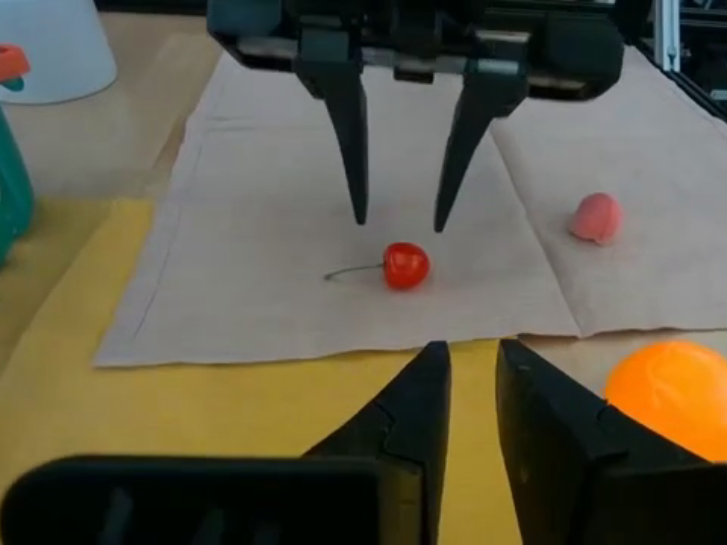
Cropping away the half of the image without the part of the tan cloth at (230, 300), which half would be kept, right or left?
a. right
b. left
b
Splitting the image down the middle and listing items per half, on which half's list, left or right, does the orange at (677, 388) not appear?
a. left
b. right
a
